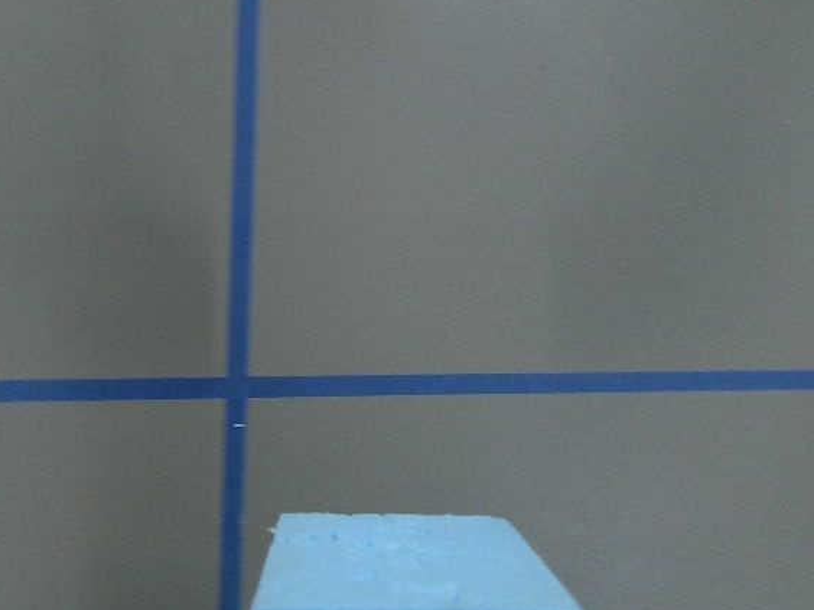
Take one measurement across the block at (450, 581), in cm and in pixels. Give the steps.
True size ≈ 5.8 cm
Opposite edges: (260, 581), (559, 581)
Apparent size = 559 - 260 = 299 px
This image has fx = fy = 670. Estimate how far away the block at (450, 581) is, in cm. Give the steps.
Distance = focal length × true size / apparent size = 670 × 5.8 / 299 = 13.0 cm
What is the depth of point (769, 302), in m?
0.339
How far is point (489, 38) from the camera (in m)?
0.317
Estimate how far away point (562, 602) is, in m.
0.123
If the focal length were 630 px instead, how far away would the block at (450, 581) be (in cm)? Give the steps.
Distance = focal length × true size / apparent size = 630 × 5.8 / 299 = 12.2 cm
